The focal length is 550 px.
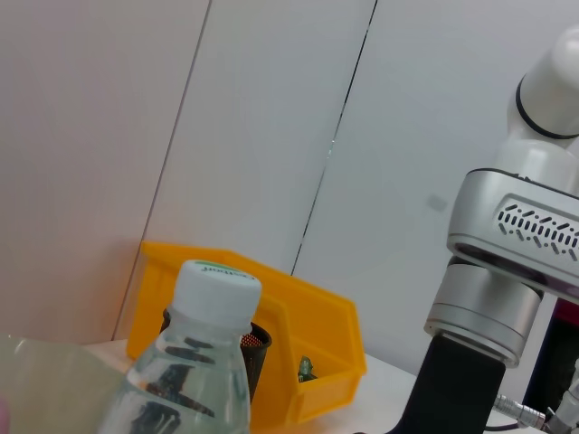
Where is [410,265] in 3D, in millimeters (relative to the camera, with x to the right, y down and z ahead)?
(207, 75, 899)

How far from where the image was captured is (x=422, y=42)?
2.970 ft

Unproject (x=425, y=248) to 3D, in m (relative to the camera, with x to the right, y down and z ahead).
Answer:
(0.230, 0.047, 0.890)

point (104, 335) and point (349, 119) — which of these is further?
point (349, 119)

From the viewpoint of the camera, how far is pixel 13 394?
15.14 inches

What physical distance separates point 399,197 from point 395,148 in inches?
3.22

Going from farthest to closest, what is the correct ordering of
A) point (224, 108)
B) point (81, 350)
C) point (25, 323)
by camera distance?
point (224, 108)
point (25, 323)
point (81, 350)

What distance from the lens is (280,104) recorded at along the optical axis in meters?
0.774

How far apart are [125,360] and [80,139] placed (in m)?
0.231

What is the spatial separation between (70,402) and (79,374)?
20 millimetres

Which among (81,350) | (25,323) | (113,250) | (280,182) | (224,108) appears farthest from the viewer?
(280,182)

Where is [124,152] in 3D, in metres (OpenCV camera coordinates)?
(-0.156, -0.066, 0.545)

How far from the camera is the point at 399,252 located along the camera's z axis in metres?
0.906

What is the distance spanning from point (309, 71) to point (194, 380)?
68.7 centimetres

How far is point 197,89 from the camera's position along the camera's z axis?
613mm

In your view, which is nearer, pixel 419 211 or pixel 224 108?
pixel 224 108

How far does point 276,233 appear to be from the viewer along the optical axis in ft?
2.890

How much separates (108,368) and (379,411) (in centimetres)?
35.9

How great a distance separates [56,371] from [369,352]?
0.610 metres

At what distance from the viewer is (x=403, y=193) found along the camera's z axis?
2.979 ft

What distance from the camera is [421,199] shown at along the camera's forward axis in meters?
0.896

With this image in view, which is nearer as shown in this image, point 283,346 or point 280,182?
point 283,346

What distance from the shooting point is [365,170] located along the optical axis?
93.4cm
